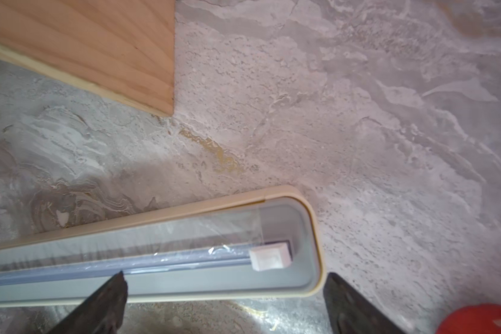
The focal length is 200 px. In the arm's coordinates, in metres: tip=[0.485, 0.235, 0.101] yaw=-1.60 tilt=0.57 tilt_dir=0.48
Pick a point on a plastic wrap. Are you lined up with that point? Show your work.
Plastic wrap: pixel (207, 240)
Going straight down, the gripper lands at: (236, 263)
Error right in the image ≈ -0.018 m
Error up in the image ≈ 0.011 m
Image right, in the arm's axes = (cos(yaw), sin(yaw)) = (cos(-1.60), sin(-1.60)) = (-0.029, -1.000)
Image up, in the arm's axes = (-sin(yaw), cos(yaw)) = (1.000, -0.029)
Move = error right · image right + error up · image up = -0.018 · (-0.029, -1.000) + 0.011 · (1.000, -0.029) = (0.012, 0.018) m
Target = tip + move = (0.485, 0.235) + (0.012, 0.018) = (0.497, 0.253) m
Length of the move = √(0.012² + 0.018²) = 0.022 m
Lined up (within 0.02 m)? 0.022 ≥ 0.02, so no
